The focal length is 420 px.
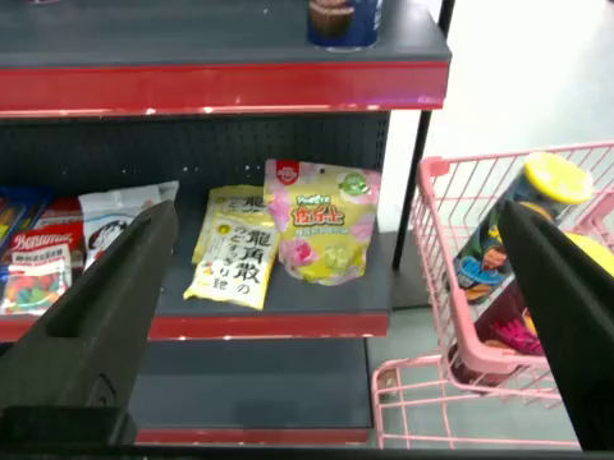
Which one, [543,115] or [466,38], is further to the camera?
[466,38]

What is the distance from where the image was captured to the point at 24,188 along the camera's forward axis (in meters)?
0.837

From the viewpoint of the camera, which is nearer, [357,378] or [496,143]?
[357,378]

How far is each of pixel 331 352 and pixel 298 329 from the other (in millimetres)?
373

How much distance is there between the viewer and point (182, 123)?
0.750 m

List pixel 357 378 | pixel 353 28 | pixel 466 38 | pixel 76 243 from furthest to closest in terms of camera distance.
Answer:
pixel 466 38
pixel 357 378
pixel 76 243
pixel 353 28

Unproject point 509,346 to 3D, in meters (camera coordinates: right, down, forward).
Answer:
(0.190, 0.110, 0.401)

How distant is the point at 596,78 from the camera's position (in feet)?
7.305

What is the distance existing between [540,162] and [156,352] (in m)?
0.931

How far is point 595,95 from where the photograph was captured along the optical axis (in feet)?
7.016

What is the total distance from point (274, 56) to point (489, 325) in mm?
320

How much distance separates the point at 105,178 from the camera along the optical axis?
83.9 cm

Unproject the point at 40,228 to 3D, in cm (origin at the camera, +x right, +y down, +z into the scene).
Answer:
(-47.0, -0.3, 74.8)

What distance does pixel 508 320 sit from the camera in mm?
392

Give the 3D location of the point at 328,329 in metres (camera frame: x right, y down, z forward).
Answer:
(0.034, 0.159, 0.683)

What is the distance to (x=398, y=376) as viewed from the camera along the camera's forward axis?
3.243ft

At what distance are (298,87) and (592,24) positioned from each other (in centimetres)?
313.7

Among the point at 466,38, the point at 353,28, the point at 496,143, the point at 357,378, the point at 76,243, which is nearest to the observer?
the point at 353,28

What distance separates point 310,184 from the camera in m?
0.616

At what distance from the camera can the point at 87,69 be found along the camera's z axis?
361 millimetres

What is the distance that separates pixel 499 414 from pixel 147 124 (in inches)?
40.02

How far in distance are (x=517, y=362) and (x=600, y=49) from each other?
2.751m

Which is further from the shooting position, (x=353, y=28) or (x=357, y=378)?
(x=357, y=378)
